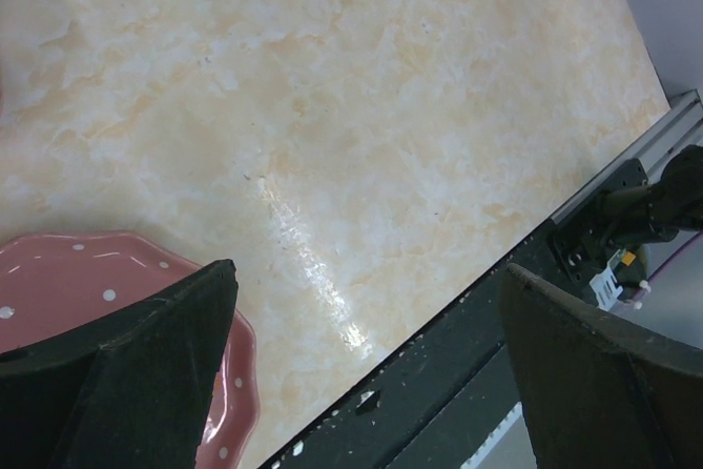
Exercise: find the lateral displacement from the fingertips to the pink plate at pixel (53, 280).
Left: 6.9 in
